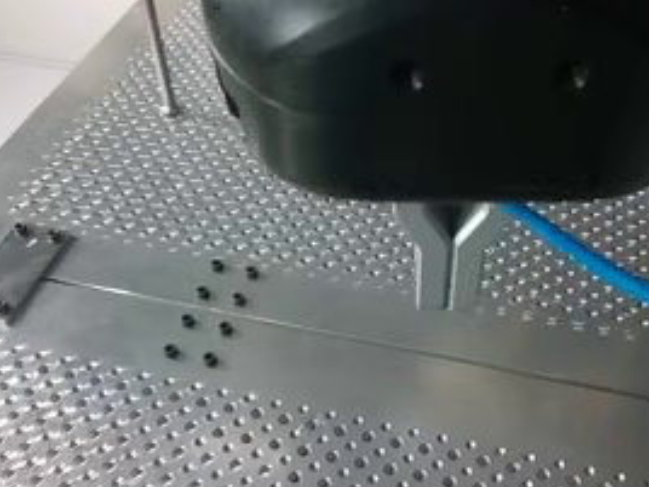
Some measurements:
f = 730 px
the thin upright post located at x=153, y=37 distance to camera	28.1 in.
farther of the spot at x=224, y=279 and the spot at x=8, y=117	The spot at x=8, y=117.
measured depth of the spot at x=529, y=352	21.6 in.
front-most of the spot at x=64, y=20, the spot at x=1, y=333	The spot at x=1, y=333.
